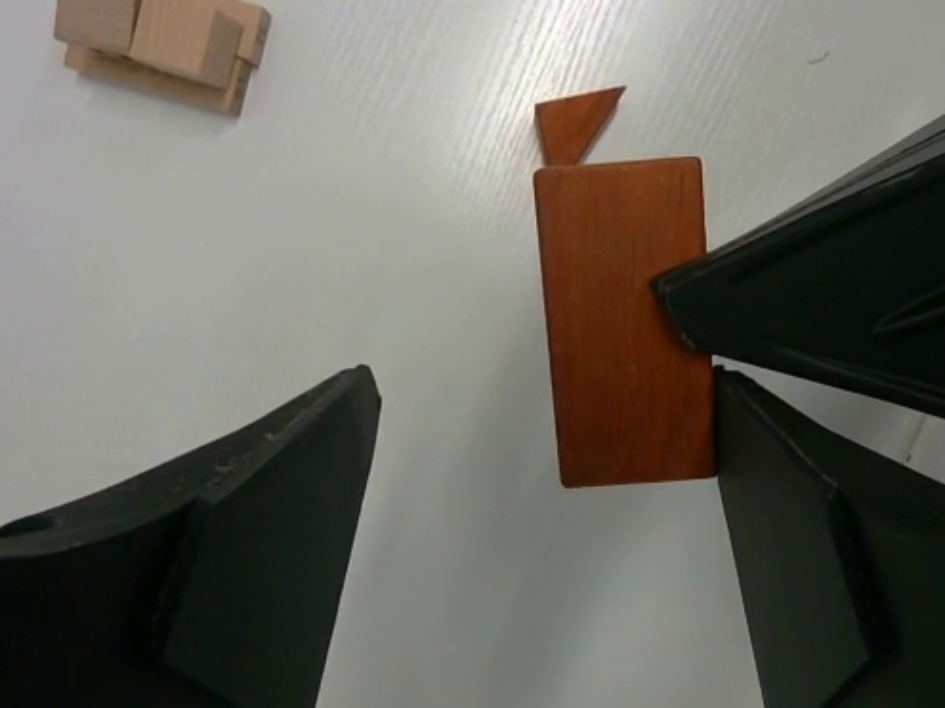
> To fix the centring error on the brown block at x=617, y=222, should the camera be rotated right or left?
Right.
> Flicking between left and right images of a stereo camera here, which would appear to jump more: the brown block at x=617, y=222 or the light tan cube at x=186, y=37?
The brown block.
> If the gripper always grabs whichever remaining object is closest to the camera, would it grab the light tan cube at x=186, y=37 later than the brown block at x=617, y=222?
Yes.
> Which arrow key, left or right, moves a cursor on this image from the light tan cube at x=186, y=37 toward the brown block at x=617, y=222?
Right.
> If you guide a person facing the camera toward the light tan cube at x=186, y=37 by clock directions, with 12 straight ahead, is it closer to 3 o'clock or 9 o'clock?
3 o'clock.
